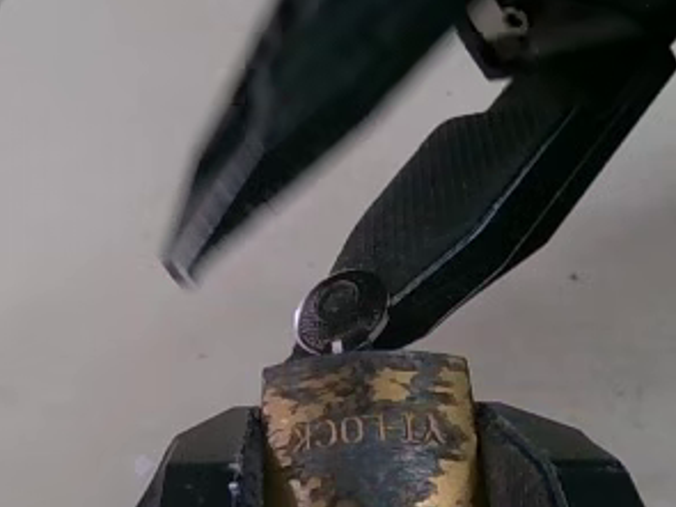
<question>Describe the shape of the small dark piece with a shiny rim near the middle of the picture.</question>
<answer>Round, like a disc</answer>
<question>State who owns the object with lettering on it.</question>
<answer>I can't tell from the photo who owns it.</answer>
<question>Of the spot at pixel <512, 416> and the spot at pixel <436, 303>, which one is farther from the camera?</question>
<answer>the spot at pixel <436, 303></answer>
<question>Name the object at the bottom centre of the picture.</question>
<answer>It is a worn brass padlock with dark patches.</answer>
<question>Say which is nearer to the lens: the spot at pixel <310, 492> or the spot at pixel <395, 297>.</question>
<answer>the spot at pixel <310, 492></answer>
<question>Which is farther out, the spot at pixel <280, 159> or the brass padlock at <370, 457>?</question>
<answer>the spot at pixel <280, 159></answer>
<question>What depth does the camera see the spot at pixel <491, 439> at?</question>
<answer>9.0 cm</answer>
